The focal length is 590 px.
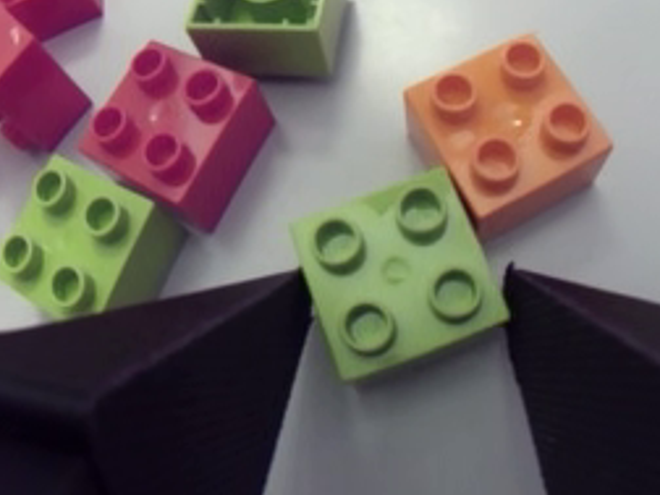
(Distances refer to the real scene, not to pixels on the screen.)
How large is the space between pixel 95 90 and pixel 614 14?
0.467 feet

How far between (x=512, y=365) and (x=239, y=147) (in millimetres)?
74

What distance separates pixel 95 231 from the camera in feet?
0.374

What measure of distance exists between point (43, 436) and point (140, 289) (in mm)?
83

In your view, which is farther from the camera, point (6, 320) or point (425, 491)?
point (6, 320)

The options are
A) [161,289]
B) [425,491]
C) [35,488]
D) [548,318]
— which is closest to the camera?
[35,488]

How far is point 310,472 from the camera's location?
4.58 inches

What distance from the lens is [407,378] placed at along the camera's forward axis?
11.8 centimetres

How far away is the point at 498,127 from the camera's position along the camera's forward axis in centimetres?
11.0

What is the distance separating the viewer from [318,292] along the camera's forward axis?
11.1 cm

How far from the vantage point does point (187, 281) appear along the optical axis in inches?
5.19

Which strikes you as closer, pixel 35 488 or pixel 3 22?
pixel 35 488

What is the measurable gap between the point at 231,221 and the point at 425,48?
0.206 feet

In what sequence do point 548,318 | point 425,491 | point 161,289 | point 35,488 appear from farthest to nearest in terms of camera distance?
1. point 161,289
2. point 425,491
3. point 548,318
4. point 35,488

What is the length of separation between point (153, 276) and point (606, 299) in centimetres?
9.1

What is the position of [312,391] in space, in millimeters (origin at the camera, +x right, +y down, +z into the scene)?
(-4, 30, 121)

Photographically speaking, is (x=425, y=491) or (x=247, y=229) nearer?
(x=425, y=491)

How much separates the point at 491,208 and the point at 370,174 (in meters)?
0.033

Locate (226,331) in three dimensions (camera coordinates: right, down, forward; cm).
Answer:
(-1.3, 1.1, 7.6)

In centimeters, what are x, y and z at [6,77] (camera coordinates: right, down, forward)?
(-7.8, -3.6, 12.2)

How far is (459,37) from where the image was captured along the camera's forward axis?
5.43 inches

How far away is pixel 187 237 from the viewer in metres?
0.135

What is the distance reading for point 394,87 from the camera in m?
0.137
